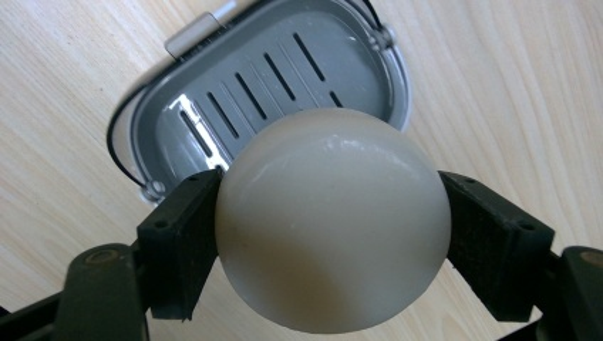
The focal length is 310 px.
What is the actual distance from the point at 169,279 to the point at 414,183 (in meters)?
0.061

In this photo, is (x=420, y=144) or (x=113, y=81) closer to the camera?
(x=113, y=81)

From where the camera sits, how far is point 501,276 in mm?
69

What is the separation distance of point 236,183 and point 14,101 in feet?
0.550

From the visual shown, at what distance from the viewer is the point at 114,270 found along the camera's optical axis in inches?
2.37

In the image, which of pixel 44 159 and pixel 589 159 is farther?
pixel 589 159

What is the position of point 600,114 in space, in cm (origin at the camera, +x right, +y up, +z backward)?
(19.4, 3.6, -19.9)

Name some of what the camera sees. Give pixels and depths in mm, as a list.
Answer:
- grey oval soap dish (275, 85): 153 mm
- desk (63, 93): 165 mm

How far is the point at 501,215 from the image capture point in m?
0.070

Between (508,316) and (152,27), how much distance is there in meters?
0.186

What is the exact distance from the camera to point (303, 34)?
0.146 m

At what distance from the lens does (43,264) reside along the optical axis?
0.202 m

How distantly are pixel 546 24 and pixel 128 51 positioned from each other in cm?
23.2

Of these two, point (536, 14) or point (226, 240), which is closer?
point (226, 240)

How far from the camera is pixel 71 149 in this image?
17.7 cm

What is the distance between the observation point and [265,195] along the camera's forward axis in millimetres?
76

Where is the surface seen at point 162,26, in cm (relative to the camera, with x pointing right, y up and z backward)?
(-7.1, 7.4, -15.8)

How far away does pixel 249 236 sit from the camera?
79 mm
